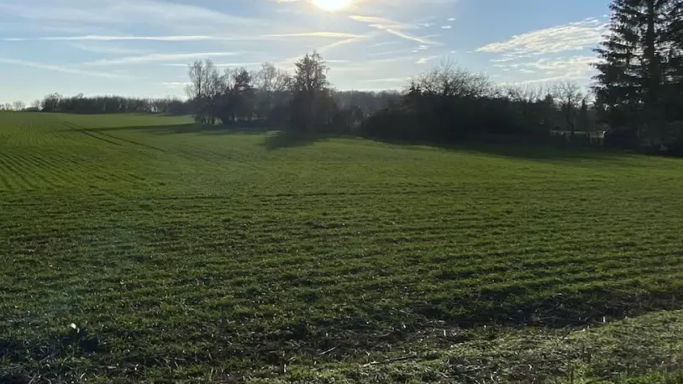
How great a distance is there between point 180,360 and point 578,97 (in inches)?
3213

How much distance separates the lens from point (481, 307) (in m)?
10.8

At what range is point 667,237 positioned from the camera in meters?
17.6

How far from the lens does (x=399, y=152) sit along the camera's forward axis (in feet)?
176

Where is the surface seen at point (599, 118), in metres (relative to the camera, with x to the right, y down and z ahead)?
(24.31, -7.37, 68.10)

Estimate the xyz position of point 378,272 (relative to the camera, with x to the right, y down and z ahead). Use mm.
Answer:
(589, 1431, 12374)

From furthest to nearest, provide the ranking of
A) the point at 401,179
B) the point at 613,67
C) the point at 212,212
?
the point at 613,67
the point at 401,179
the point at 212,212

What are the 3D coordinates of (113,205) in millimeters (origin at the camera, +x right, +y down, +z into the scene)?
(-6831, 439, 18837)

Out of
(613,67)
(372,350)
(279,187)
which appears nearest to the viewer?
(372,350)

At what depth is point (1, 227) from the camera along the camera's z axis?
47.2ft

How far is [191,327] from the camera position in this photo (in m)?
8.71

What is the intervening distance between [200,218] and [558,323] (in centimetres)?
982

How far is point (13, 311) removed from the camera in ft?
28.5

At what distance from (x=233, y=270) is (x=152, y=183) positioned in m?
15.4

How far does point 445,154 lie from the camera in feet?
174

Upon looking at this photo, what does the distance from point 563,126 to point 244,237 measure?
239 feet

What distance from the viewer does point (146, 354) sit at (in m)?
7.71

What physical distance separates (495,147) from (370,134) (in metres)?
16.9

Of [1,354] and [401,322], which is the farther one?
[401,322]

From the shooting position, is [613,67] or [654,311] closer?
[654,311]

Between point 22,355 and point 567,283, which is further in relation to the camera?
point 567,283

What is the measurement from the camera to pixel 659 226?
19.2 m

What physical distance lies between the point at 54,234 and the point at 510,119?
63.9m
